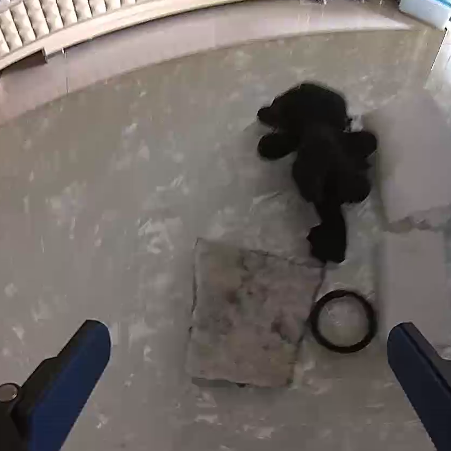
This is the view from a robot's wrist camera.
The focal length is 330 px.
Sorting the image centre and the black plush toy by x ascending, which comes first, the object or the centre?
the centre
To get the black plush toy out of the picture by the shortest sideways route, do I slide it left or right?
right
